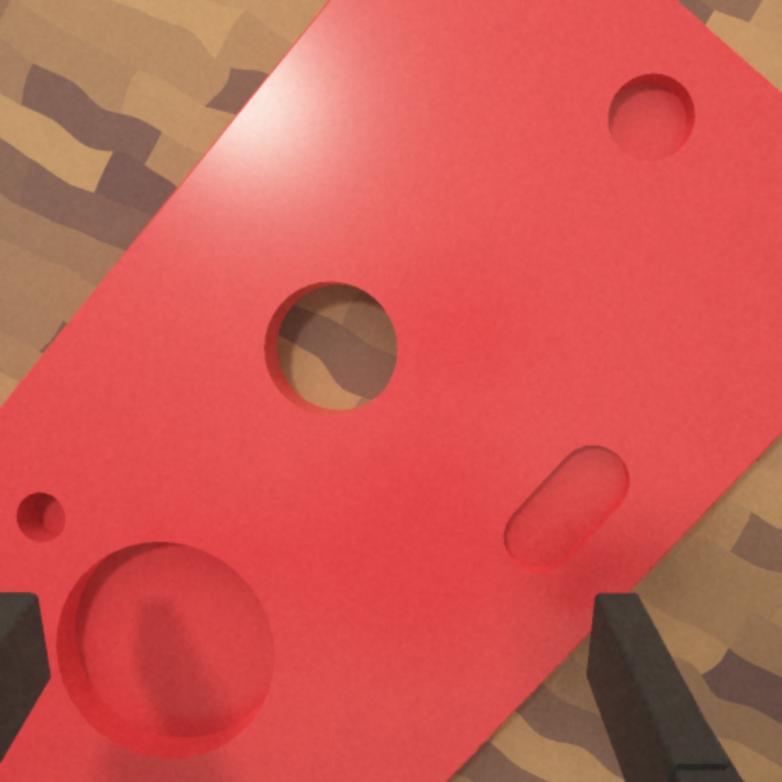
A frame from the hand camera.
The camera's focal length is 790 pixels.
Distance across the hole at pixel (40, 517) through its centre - 1.0 centimeters
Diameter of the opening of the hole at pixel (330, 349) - 2.6 centimeters
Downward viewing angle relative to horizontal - 84 degrees
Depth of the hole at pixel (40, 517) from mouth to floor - 0.8 centimeters
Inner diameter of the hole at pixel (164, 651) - 4.6 centimeters
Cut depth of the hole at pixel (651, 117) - 0.5 centimeters
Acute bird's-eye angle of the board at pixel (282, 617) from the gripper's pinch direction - 49 degrees
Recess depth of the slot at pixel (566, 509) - 0.4 centimeters
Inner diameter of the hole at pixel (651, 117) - 1.6 centimeters
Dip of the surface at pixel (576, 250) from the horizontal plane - 0 degrees
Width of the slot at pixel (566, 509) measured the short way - 1.4 centimeters
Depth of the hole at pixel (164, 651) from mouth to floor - 0.8 centimeters
